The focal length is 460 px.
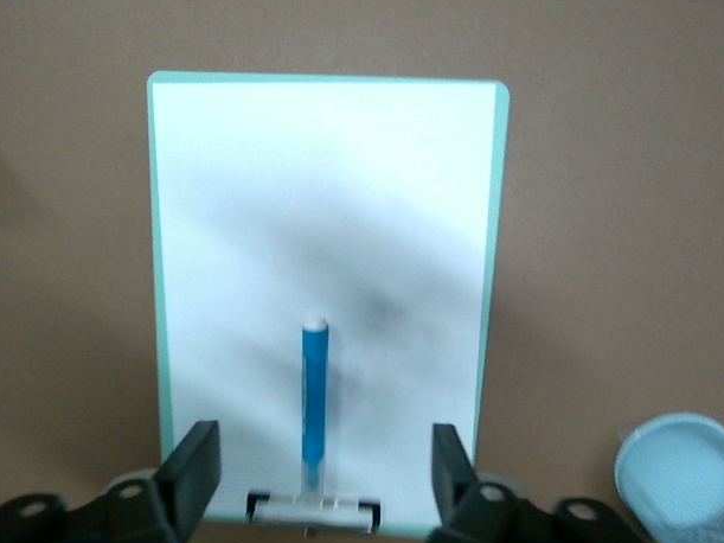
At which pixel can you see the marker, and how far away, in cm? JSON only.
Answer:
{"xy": [313, 391], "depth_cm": 29.9}

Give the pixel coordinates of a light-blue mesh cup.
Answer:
(677, 464)

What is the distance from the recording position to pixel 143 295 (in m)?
0.310

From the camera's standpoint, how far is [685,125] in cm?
27.4

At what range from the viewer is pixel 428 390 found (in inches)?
12.12

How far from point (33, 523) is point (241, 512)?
26.4cm

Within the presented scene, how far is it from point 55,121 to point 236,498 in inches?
11.23

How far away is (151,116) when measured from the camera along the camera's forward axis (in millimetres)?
289

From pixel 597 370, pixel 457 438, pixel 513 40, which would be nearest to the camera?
pixel 457 438

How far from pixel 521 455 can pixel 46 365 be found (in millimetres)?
341

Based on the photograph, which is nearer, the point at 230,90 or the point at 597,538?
the point at 597,538

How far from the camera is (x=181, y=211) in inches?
11.72

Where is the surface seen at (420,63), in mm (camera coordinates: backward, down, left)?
(-276, -125, -35)

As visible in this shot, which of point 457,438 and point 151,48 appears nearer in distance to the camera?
point 457,438

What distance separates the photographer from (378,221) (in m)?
0.292

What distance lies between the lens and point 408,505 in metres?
0.322

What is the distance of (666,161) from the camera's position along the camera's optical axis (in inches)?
10.96

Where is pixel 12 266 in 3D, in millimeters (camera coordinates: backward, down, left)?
(-312, -4, 241)

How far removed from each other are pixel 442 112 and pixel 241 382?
22.1 cm
